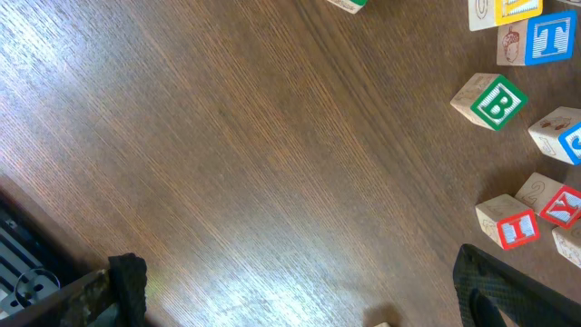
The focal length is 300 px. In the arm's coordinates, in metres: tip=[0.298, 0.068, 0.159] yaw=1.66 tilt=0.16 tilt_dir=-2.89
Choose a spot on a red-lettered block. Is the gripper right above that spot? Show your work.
Red-lettered block: pixel (561, 212)
Where the gripper would land: (295, 145)
Gap right in the picture: about 0.218 m
Gap up in the picture: about -0.044 m
Picture right, in the arm's axes = (cos(yaw), sin(yaw)) = (cos(1.66), sin(1.66)) = (-0.089, 0.996)
Picture up, in the arm's axes = (-sin(yaw), cos(yaw)) = (-0.996, -0.089)
Move = gap right * picture right + gap up * picture up = 0.218 * (-0.089, 0.996) + (-0.044) * (-0.996, -0.089) = (0.024, 0.221) m
Target = tip + move = (0.298, 0.068) + (0.024, 0.221) = (0.322, 0.289) m
Distance to move = sqrt(0.024^2 + 0.221^2) = 0.222 m
Lined up (within 0.02 m)? 0.222 >= 0.02, so no
